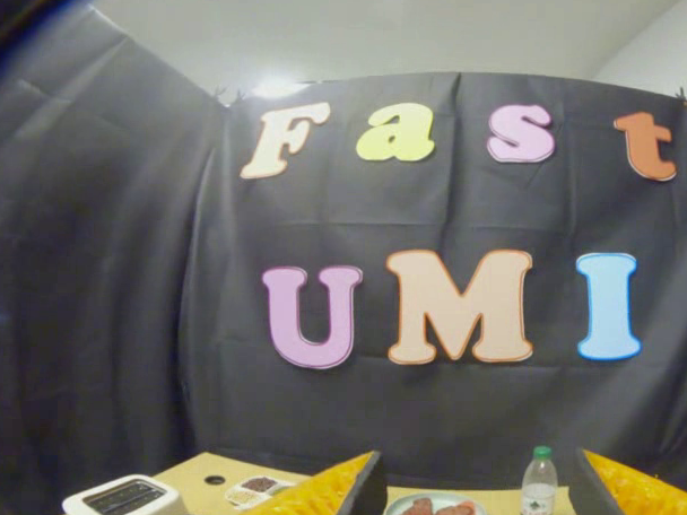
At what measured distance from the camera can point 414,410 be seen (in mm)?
856

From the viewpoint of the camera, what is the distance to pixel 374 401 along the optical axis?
35.50 inches

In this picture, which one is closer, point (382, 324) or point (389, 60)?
point (382, 324)

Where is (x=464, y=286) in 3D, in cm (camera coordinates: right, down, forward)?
(30.0, 8.0, 88.3)

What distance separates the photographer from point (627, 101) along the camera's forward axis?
2.753 ft

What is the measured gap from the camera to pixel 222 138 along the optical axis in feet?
4.328

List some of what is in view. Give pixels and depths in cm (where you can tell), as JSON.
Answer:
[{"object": "small water bottle", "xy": [538, 490]}, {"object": "small tray", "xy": [259, 486], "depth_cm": 70.9}, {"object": "white toaster", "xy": [123, 511]}]

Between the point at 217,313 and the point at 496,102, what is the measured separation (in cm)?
112.3

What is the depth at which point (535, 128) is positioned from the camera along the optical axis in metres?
0.921

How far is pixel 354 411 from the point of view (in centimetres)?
91.8

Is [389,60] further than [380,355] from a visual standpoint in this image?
Yes

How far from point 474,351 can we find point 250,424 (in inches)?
28.77

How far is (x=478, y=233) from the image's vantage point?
0.900m

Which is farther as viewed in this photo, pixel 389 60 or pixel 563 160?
pixel 389 60

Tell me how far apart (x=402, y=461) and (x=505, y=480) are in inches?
11.24

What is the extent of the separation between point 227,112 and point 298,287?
92.8 cm

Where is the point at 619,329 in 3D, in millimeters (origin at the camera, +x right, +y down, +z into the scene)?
(668, 189, 707)

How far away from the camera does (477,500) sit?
59.5 centimetres
